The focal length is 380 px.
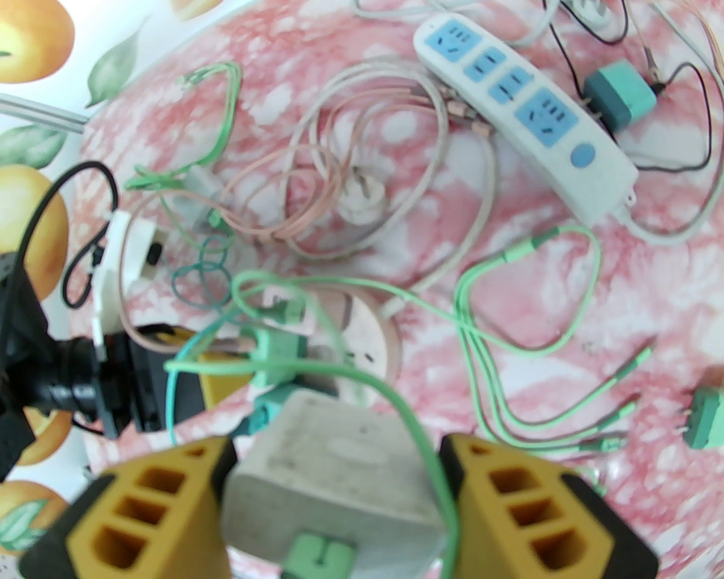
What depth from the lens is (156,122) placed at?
1.410 ft

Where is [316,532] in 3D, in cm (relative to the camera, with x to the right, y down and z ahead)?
(-0.5, 5.9, 7.1)

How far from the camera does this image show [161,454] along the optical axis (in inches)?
2.84

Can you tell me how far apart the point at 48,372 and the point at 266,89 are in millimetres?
321

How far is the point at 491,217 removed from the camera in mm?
239

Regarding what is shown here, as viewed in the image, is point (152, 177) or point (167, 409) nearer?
point (167, 409)

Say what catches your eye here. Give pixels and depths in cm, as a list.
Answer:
- white cube charger (340, 485): 7.5 cm

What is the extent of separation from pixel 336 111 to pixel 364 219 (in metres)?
0.108

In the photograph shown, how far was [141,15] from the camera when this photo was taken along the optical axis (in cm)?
37.0

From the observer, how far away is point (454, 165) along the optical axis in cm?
25.2

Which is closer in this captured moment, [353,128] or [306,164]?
[353,128]

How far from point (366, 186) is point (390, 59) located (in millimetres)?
121

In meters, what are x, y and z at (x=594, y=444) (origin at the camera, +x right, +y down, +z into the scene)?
(0.174, 0.116, 0.190)

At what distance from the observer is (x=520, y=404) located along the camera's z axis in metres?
0.222

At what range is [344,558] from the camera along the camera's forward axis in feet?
0.212

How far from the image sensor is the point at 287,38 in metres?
0.331

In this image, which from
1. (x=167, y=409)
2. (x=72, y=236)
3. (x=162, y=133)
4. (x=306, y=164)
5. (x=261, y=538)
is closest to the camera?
(x=261, y=538)

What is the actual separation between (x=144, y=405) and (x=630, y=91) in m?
0.380
